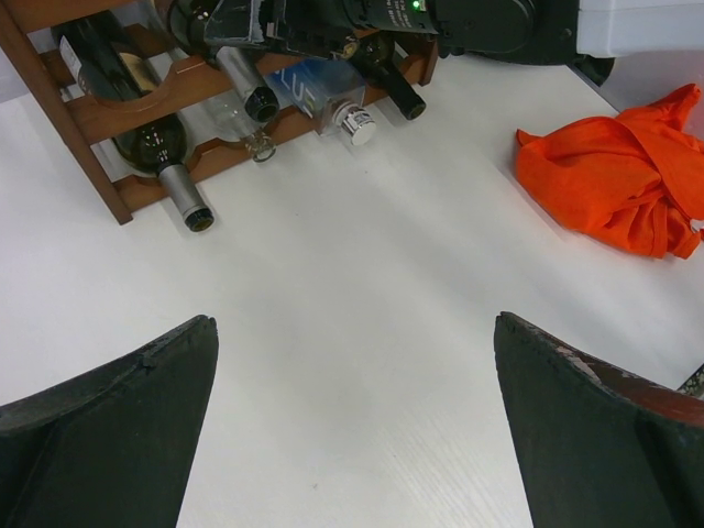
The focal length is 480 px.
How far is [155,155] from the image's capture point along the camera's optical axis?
490mm

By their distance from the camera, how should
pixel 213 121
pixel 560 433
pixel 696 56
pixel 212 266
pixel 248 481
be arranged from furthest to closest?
1. pixel 696 56
2. pixel 213 121
3. pixel 212 266
4. pixel 248 481
5. pixel 560 433

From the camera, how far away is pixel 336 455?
42.6 centimetres

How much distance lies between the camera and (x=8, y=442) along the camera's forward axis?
2.42 inches

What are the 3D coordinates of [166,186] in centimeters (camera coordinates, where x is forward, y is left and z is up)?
(49.2, 19.1, 8.0)

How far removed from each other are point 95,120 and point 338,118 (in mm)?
236

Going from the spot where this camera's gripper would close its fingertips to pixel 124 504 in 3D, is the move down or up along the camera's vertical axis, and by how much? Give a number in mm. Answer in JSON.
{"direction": "down", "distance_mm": 27}

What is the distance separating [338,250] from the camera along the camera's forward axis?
51.8 centimetres

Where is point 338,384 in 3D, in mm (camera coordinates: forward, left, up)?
(455, 13, -115)

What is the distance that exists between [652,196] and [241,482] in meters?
0.535

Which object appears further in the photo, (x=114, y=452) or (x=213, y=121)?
(x=213, y=121)

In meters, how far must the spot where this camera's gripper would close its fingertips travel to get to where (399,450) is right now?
0.325

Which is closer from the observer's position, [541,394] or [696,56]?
[541,394]

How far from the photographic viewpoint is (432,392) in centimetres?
45.9

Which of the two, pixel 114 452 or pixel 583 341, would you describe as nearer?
pixel 114 452

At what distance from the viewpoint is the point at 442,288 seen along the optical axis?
509 mm

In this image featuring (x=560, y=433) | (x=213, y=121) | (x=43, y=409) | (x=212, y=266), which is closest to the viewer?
(x=43, y=409)

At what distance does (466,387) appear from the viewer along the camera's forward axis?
465 mm

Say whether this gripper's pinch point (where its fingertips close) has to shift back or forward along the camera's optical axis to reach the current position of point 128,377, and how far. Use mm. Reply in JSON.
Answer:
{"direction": "back", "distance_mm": 55}

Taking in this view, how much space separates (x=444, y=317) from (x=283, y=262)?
0.179m

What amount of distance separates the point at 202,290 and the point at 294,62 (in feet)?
0.814

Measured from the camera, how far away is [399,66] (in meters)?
0.587

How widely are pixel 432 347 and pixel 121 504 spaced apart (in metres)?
0.412

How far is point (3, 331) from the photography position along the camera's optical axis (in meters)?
0.448

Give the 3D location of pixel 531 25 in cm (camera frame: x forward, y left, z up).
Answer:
(24.7, -9.5, 12.5)

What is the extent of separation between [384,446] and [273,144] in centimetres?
34.0

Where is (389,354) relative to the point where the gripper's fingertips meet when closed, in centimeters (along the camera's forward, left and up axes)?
(32.3, -3.7, -7.1)
